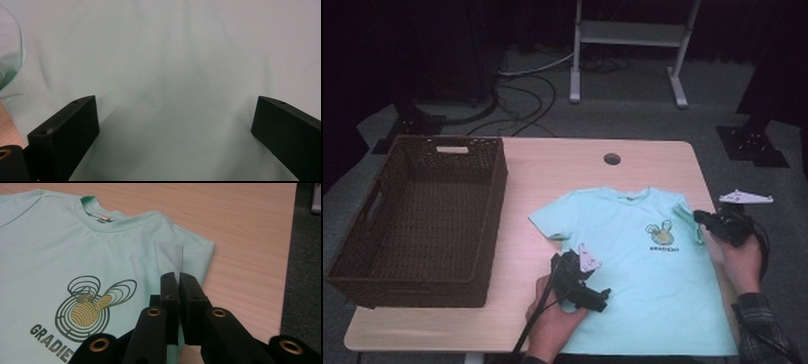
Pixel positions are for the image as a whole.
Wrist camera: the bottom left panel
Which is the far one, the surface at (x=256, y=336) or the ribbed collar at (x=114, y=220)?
The ribbed collar at (x=114, y=220)
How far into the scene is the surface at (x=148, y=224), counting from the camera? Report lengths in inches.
8.2in
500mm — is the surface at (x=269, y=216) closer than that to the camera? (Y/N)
Y
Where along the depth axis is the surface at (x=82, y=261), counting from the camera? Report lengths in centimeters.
18.6cm
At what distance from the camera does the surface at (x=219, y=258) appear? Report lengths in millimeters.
178mm
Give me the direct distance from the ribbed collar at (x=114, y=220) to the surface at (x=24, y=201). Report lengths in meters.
0.179m
